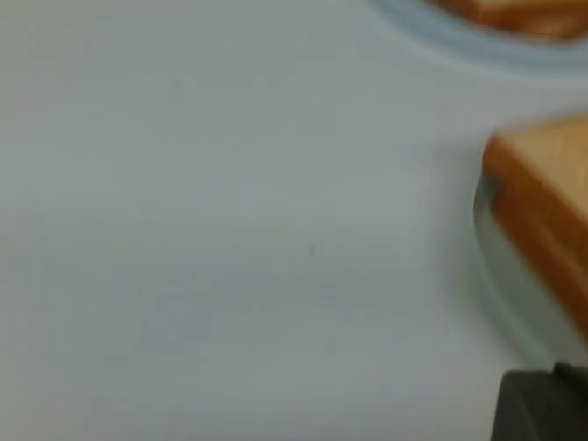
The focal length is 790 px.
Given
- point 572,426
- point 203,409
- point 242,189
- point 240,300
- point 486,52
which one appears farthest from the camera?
point 486,52

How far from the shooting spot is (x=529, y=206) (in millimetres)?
293

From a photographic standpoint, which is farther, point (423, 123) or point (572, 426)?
point (423, 123)

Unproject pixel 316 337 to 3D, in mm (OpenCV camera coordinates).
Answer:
(8, 41, 275)

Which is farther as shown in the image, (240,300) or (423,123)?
(423,123)

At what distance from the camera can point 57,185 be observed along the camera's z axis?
1.010 ft

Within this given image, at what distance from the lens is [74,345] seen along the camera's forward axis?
25.9 centimetres

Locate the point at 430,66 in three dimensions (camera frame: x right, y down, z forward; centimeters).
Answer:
(6.7, -7.7, 39.9)

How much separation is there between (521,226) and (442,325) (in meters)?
0.049

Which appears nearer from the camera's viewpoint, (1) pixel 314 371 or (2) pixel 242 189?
(1) pixel 314 371

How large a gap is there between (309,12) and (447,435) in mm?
245

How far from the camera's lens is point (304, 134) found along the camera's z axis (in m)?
0.349

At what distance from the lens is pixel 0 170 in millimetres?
309

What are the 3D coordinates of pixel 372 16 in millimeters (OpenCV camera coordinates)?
(41, -108, 424)

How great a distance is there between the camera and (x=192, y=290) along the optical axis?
281 mm

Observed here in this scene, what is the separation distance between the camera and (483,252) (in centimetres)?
30.5

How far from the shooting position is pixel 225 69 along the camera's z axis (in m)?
0.375

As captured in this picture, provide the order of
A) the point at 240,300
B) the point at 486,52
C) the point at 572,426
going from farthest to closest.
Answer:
the point at 486,52
the point at 240,300
the point at 572,426

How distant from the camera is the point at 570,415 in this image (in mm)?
103

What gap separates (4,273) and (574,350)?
20.0cm

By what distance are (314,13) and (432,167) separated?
0.403 ft

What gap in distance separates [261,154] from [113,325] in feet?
0.348

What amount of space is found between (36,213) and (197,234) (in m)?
0.062
